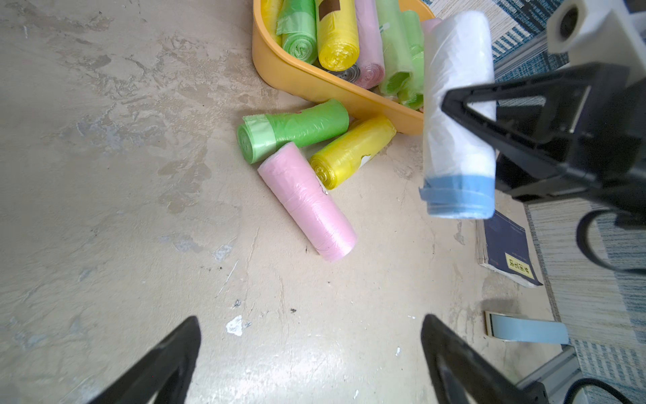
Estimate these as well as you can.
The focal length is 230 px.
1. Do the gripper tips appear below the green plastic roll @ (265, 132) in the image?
yes
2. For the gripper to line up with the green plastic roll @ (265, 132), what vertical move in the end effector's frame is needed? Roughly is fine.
up 3 cm
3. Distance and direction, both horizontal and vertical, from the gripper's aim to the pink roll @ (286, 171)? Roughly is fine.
left 3 cm and up 0 cm
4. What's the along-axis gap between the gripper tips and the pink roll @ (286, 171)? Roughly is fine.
16 cm
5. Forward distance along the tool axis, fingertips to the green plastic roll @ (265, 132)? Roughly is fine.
19 cm
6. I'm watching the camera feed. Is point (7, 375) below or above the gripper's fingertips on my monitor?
below
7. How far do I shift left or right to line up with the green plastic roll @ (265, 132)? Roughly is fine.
left 5 cm
